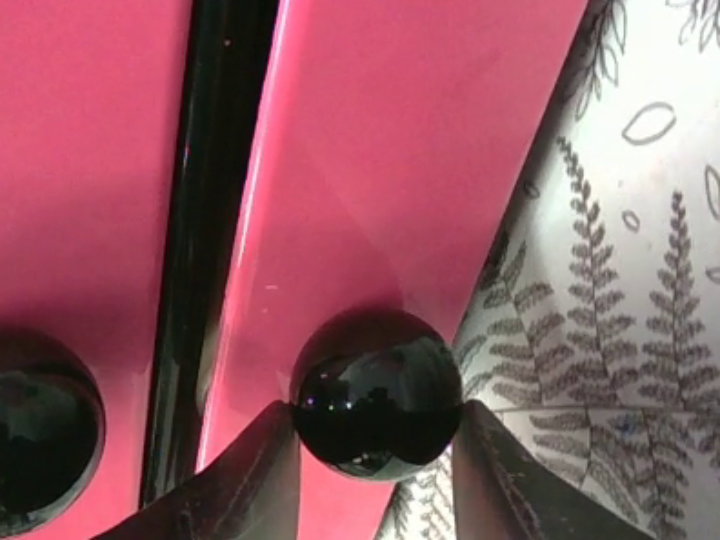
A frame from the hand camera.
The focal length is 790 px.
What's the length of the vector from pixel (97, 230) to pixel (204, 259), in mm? 18 millimetres
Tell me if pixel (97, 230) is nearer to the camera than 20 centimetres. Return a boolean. true
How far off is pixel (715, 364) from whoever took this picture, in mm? 113 millimetres
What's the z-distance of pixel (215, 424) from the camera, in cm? 14.4 centimetres
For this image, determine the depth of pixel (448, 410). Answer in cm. 13.4 centimetres
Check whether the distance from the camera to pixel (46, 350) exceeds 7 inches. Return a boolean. false
